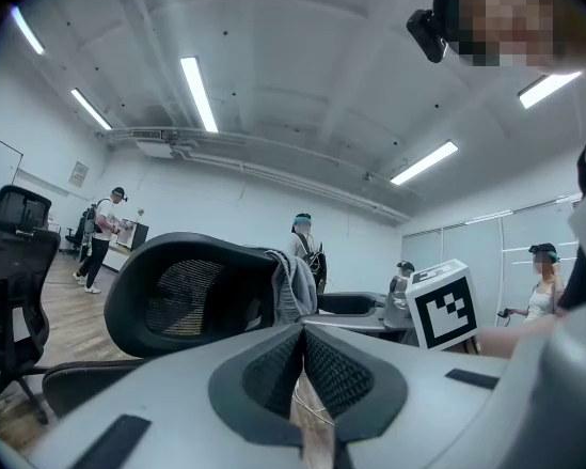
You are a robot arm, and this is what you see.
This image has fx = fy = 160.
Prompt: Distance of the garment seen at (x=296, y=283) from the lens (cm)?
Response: About 22.2 cm from the camera.

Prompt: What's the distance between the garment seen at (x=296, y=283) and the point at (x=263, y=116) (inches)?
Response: Somewhere around 137.8 in.

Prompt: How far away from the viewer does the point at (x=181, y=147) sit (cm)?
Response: Roughly 284.0 cm from the viewpoint.

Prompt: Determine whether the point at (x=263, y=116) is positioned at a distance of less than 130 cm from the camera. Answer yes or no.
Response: no

